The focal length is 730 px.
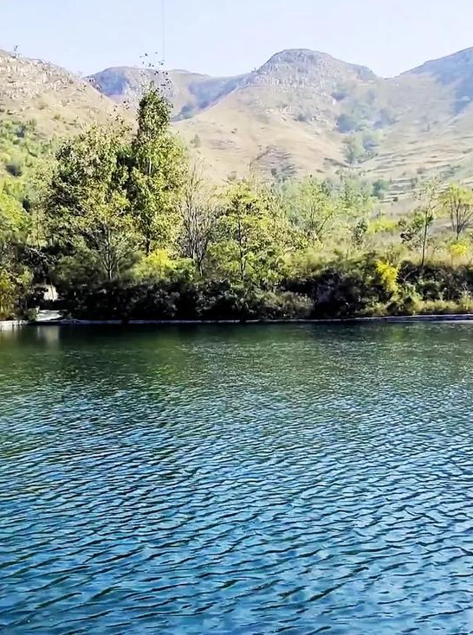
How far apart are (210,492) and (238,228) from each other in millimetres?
30132

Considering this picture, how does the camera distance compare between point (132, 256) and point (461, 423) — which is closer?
point (461, 423)

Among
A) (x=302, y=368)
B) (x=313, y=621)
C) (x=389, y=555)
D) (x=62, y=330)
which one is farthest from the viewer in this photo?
(x=62, y=330)

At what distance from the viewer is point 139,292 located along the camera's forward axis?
39023 mm

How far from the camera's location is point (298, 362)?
76.2 feet

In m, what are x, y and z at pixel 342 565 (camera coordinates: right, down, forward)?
(1.16, 2.71, 8.00)

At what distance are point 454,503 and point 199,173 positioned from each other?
142 ft

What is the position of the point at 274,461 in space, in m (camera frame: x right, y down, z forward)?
(0.62, 2.38, 12.09)

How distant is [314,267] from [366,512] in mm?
30259

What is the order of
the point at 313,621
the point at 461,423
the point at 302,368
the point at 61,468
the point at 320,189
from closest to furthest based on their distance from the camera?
the point at 313,621
the point at 61,468
the point at 461,423
the point at 302,368
the point at 320,189

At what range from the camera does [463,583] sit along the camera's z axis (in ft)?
24.6

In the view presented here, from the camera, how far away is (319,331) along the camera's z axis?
3266 cm

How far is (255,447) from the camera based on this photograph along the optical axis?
13061mm

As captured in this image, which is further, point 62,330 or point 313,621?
point 62,330

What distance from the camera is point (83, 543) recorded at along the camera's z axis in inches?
343

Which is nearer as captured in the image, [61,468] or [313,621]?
[313,621]

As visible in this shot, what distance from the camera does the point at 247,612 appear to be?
6934 mm

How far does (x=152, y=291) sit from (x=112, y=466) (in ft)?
89.7

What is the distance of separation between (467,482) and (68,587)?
6066mm

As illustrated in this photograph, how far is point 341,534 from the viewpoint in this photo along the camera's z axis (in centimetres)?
889

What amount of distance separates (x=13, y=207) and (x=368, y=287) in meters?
23.5

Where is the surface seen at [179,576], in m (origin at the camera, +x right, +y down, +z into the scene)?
(-0.60, 2.76, 7.78)

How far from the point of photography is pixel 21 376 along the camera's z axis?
831 inches
